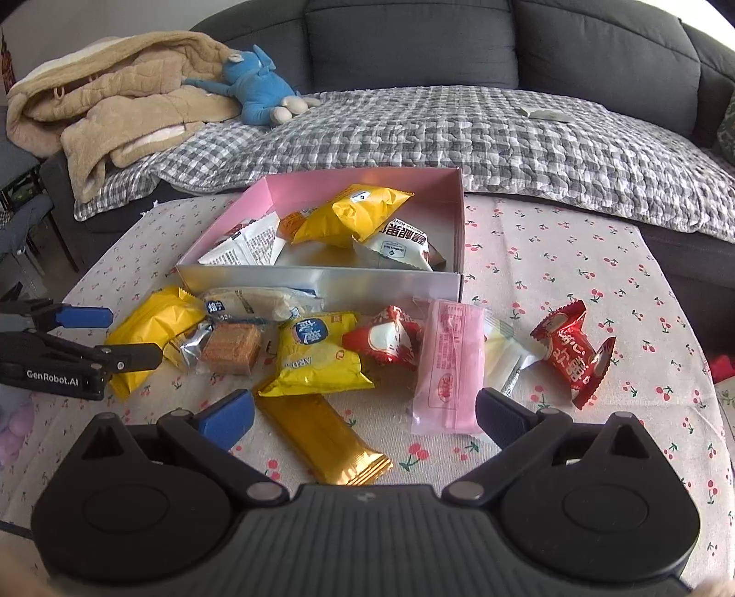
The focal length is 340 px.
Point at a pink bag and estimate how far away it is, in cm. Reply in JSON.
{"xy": [453, 349], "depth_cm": 19.0}
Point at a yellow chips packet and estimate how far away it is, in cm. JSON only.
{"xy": [315, 363], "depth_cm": 20.2}
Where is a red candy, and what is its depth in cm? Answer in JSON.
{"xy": [570, 351], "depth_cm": 19.1}
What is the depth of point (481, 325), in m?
0.201
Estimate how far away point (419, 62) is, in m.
0.694
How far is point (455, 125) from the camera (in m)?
0.415
